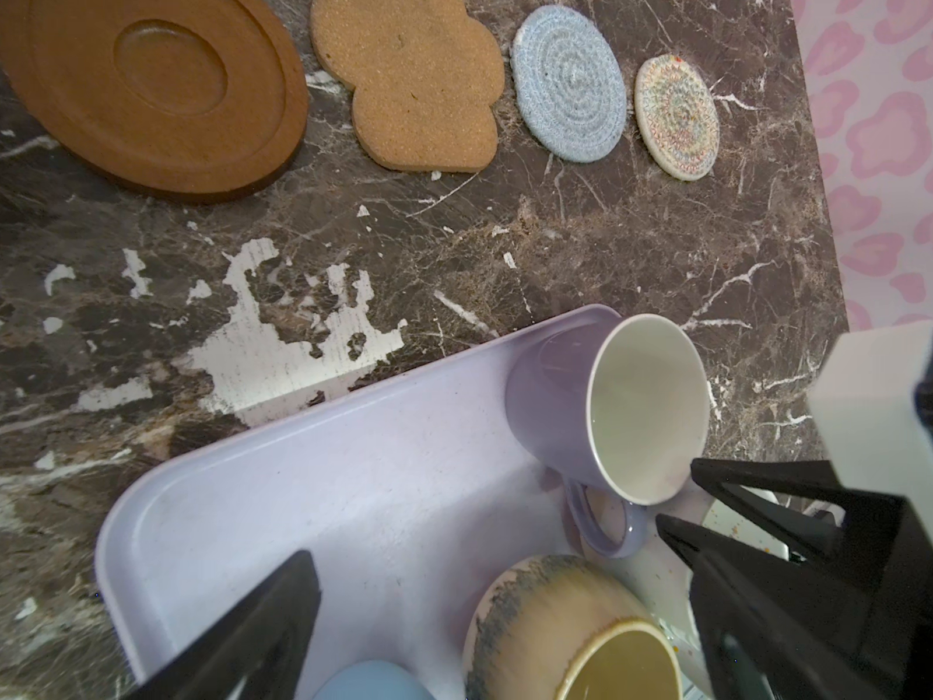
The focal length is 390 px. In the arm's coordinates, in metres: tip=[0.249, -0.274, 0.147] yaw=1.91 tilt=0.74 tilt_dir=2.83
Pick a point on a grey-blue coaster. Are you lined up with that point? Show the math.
Grey-blue coaster: pixel (571, 98)
Going straight down, the gripper lands at: (376, 473)
Offset right in the picture ≈ 0.131 m
Offset up in the picture ≈ 0.242 m
Picture right, in the arm's axes = (cos(yaw), sin(yaw)) = (cos(1.91), sin(1.91)) = (-0.333, 0.943)
Picture up, in the arm's axes = (-sin(yaw), cos(yaw)) = (-0.943, -0.333)
Move = offset right × picture right + offset up × picture up = 0.131 × (-0.333, 0.943) + 0.242 × (-0.943, -0.333) = (-0.272, 0.043) m
New position = tip + move = (0.249, -0.274) + (-0.272, 0.043) = (-0.023, -0.231) m
Distance to move = √((-0.272)² + 0.043²) = 0.275 m
Lined up (within 0.02 m)? 0.275 ≥ 0.02, so no
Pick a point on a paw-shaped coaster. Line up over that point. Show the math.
Paw-shaped coaster: pixel (416, 56)
Going straight down, the gripper lands at: (376, 473)
Offset right in the picture ≈ 0.016 m
Offset up in the picture ≈ 0.228 m
Picture right, in the arm's axes = (cos(yaw), sin(yaw)) = (cos(1.91), sin(1.91)) = (-0.333, 0.943)
Picture up, in the arm's axes = (-sin(yaw), cos(yaw)) = (-0.943, -0.333)
Move = offset right × picture right + offset up × picture up = 0.016 × (-0.333, 0.943) + 0.228 × (-0.943, -0.333) = (-0.220, -0.061) m
New position = tip + move = (0.249, -0.274) + (-0.220, -0.061) = (0.029, -0.335) m
Distance to move = √((-0.220)² + (-0.061)²) = 0.228 m
Lined up before the move (within 0.02 m)? 0.228 ≥ 0.02, so no
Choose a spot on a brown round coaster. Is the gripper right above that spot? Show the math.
Brown round coaster: pixel (163, 86)
Going straight down, the gripper lands at: (376, 473)
Offset right in the picture ≈ -0.099 m
Offset up in the picture ≈ 0.170 m
Picture right, in the arm's axes = (cos(yaw), sin(yaw)) = (cos(1.91), sin(1.91)) = (-0.333, 0.943)
Picture up, in the arm's axes = (-sin(yaw), cos(yaw)) = (-0.943, -0.333)
Move = offset right × picture right + offset up × picture up = -0.099 × (-0.333, 0.943) + 0.170 × (-0.943, -0.333) = (-0.127, -0.150) m
New position = tip + move = (0.249, -0.274) + (-0.127, -0.150) = (0.122, -0.424) m
Distance to move = √((-0.127)² + (-0.150)²) = 0.197 m
Lined up (within 0.02 m)? 0.197 ≥ 0.02, so no
